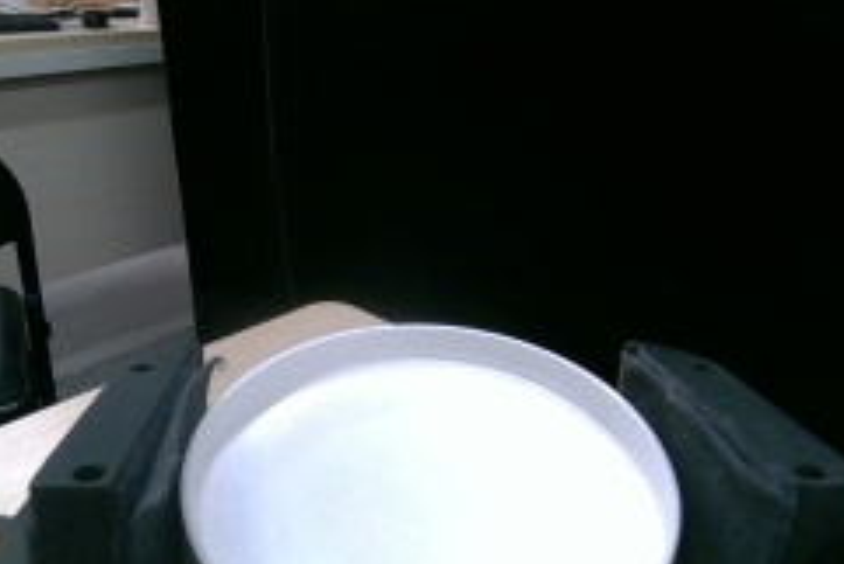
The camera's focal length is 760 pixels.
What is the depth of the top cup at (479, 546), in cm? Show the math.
True size: about 4.9 cm
Endpoints: (190, 546), (677, 546)
Apparent size = 677 - 190 = 487 px
Distance from the camera = focal length * true size / apparent size = 760 * 4.9 / 487 = 7.6 cm
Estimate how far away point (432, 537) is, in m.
0.08
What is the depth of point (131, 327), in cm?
156.7
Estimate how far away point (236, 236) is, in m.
1.44
